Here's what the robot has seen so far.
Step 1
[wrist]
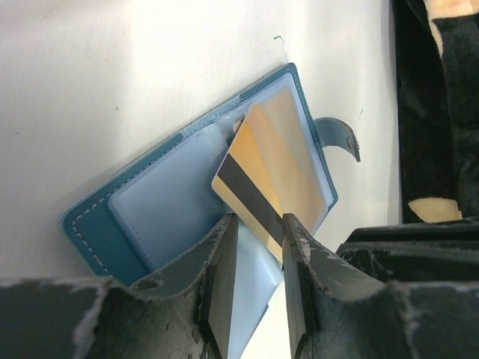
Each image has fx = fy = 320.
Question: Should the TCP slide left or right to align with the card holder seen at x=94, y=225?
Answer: left

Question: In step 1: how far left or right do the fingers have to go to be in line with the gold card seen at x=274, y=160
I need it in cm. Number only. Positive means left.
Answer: -0.8

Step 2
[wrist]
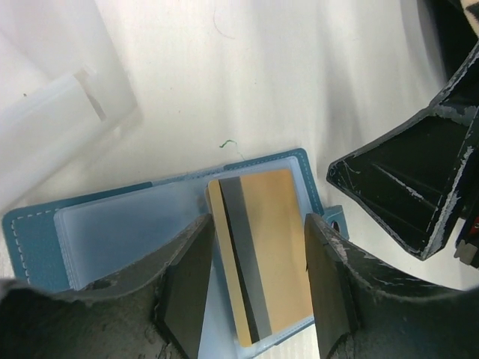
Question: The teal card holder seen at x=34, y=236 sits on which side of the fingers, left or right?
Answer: left

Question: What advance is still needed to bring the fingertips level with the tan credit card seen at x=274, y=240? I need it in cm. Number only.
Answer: 0.8

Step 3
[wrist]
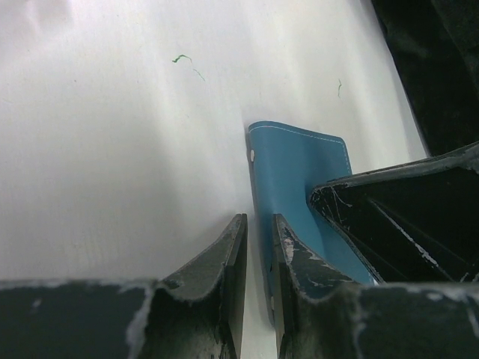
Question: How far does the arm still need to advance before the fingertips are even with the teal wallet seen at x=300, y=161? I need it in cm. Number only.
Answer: 3.8

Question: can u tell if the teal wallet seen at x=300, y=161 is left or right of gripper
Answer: right

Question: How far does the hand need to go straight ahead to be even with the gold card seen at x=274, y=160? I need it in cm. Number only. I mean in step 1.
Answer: 4.0

